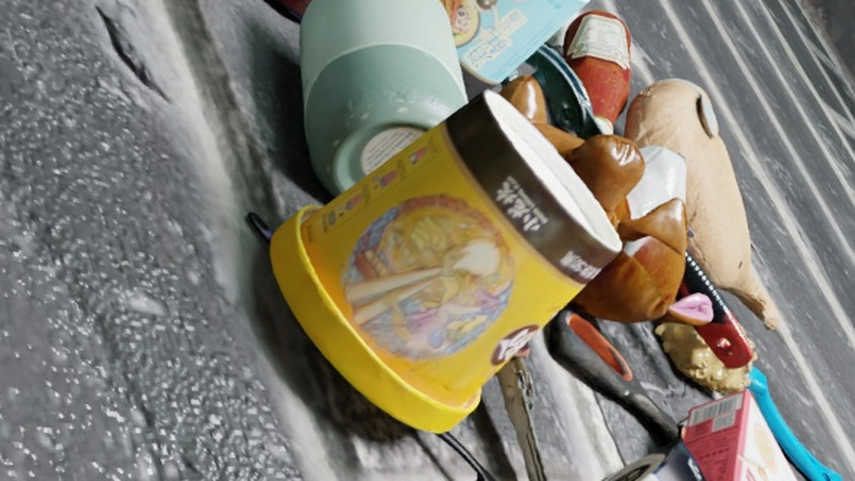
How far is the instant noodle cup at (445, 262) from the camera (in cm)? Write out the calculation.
Endpoints: (328, 362), (564, 158)
True size ≈ 13.9 cm
Size in pixels = √((564 − 328)² + (362 − 158)²) = 312 px
Focal length ≈ 1330 px
Distance = focal length × true size / size in pixels = 1330 × 13.9 / 312 = 59.3 cm
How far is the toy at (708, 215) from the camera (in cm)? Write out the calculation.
Endpoints: (648, 85), (779, 322)
True size ≈ 21.8 cm
Size in pixels = √((779 − 648)² + (322 − 85)²) = 271 px
Distance = focal length × true size / size in pixels = 1330 × 21.8 / 271 = 107.0 cm
